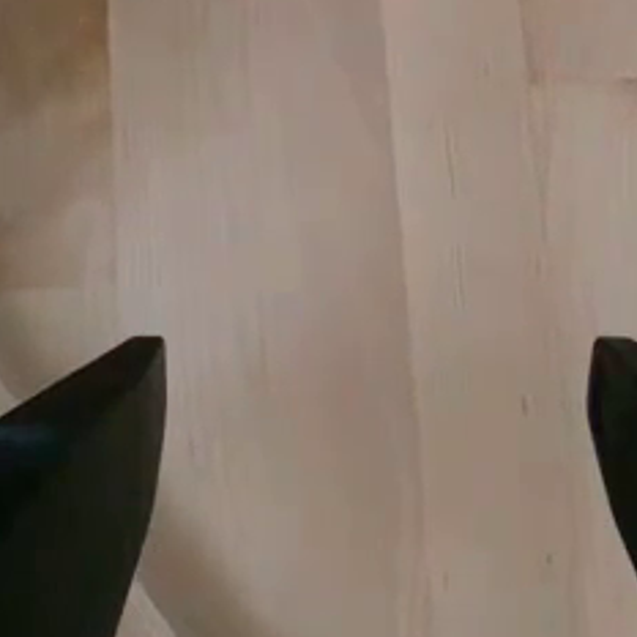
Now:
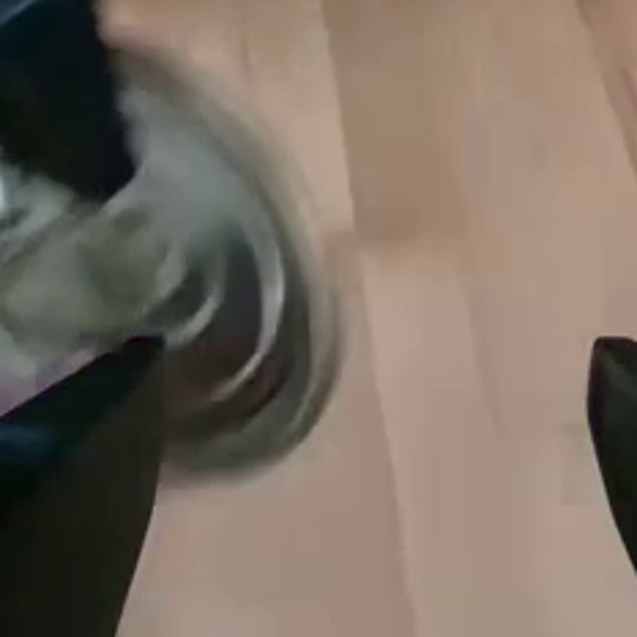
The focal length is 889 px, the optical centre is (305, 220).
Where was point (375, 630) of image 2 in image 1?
[368, 303]
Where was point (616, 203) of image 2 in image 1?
out of view
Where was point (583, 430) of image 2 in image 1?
out of view
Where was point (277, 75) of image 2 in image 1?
out of view
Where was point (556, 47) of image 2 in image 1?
out of view
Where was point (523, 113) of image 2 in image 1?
out of view
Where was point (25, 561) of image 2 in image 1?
on the gripper
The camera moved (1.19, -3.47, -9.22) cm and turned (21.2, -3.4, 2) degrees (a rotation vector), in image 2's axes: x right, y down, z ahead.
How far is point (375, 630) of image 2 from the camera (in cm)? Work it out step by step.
Same point in image 1: (368, 303)
Lens distortion: small
Without the rotation = (368, 303) rotated by (-21.2, 3.4, -2) degrees = (442, 662)
Disparity in x = 442 − 375 = 67 px
Pixels from centre = 442 − 305 = 137 px
Depth = (focal length × move right − pixels from centre × move ahead) ÷ disparity = (889 × 1.19 − 137 × (-9.22)) ÷ 67 = (1057.91 − (-1263.14)) ÷ 67 = 2321.05 ÷ 67 = 34.6 cm
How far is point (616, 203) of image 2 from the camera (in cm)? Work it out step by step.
Same point in image 1: out of view, so can't triangulate
Depth by eye ≈ 43.1 cm
